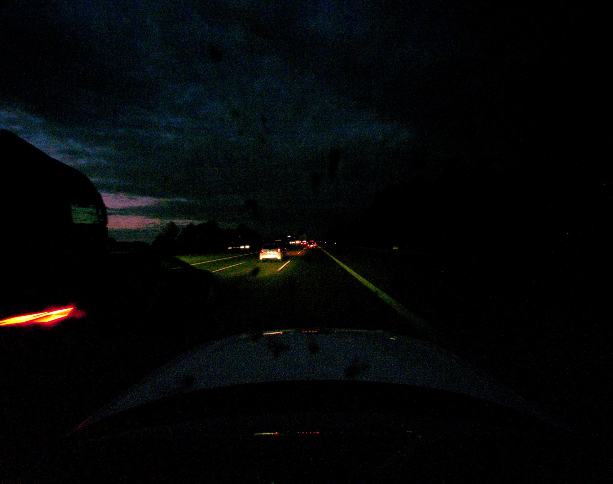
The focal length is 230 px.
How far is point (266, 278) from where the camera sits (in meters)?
9.67

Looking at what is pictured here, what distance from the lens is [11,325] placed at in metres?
1.85

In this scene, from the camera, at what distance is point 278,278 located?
9.77 m

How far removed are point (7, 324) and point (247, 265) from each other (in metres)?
14.1

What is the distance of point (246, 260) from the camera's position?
2109 cm

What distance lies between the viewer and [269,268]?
13.7 meters

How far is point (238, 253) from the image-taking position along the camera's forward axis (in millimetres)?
30281

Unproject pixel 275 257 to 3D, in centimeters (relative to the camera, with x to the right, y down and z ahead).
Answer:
(-249, 116, 1637)

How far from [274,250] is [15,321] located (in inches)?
576

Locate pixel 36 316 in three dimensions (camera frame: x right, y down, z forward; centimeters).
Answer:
(-245, 67, 205)

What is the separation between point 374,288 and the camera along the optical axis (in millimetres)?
7330

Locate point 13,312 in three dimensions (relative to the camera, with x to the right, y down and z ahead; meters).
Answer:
(-2.54, 0.60, 1.95)

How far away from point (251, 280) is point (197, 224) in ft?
217

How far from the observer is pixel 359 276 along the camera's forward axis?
9748 mm

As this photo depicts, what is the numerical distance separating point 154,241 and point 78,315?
57034 mm

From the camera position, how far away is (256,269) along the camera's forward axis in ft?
43.6
